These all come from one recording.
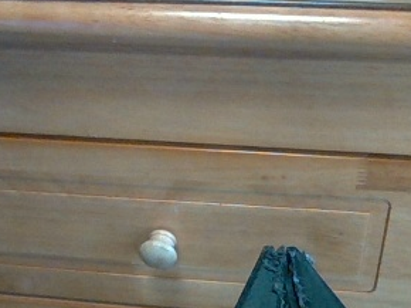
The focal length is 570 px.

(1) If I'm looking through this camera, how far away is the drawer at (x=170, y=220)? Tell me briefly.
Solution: 378 millimeters.
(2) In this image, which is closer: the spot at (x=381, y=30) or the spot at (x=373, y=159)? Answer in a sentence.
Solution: I'd say the spot at (x=381, y=30).
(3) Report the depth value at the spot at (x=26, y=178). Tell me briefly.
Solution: Somewhere near 376 millimeters.
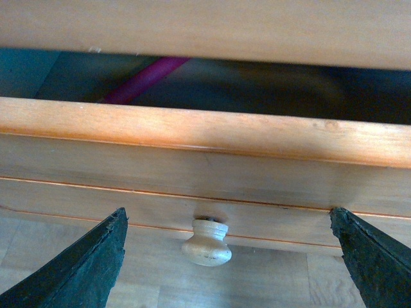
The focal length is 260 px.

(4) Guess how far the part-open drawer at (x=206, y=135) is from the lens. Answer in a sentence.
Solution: The part-open drawer at (x=206, y=135) sits about 69 millimeters away.
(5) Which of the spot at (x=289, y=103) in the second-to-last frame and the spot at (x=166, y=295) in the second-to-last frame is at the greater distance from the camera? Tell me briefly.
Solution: The spot at (x=166, y=295) in the second-to-last frame.
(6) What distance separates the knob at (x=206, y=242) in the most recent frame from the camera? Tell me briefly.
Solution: 114 millimeters, roughly.
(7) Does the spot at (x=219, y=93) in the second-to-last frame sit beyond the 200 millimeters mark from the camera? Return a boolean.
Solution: True
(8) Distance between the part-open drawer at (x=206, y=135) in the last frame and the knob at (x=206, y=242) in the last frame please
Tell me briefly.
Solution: Roughly 64 millimeters.
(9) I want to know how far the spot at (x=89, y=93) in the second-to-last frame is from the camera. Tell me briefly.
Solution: 331 millimeters, roughly.
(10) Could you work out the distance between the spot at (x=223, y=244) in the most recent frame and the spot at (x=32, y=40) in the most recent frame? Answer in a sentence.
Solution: That's roughly 106 millimeters.
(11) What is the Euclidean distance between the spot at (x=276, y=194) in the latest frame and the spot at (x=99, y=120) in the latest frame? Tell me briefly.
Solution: ~62 millimeters
